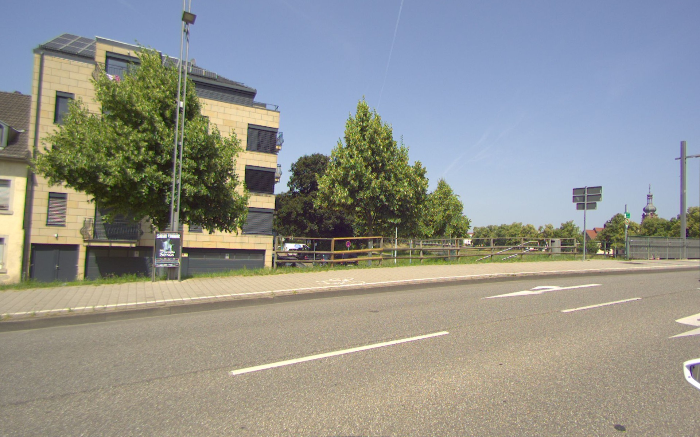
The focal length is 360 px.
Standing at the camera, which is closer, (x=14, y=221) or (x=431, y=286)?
(x=431, y=286)

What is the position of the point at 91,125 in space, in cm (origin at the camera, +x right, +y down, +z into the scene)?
(-841, -297, 1154)

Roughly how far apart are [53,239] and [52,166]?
41.9ft

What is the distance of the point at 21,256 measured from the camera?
18.8 metres

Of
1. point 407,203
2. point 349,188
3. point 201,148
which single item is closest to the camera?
point 201,148

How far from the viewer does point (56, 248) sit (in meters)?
19.6

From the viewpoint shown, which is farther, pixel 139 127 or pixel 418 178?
pixel 418 178

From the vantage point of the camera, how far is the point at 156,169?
1168 cm

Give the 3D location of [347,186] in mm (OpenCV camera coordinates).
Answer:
(-209, -1357, 14446)

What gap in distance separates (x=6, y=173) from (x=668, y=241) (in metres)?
37.0

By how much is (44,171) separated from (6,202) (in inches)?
498

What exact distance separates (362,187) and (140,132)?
27.4 ft

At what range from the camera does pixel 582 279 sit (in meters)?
10.6

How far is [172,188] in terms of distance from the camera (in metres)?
11.5

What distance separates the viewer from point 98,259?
20397 mm

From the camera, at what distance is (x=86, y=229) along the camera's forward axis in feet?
65.5

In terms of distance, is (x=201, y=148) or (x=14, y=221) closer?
(x=201, y=148)

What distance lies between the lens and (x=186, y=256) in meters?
22.2

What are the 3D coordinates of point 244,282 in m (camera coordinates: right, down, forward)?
(-2.70, 1.48, 8.98)

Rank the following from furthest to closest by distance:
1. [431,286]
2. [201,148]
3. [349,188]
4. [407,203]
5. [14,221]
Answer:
[14,221]
[407,203]
[349,188]
[201,148]
[431,286]

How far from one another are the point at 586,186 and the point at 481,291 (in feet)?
44.9

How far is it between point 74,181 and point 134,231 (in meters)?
12.2

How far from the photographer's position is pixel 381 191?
573 inches
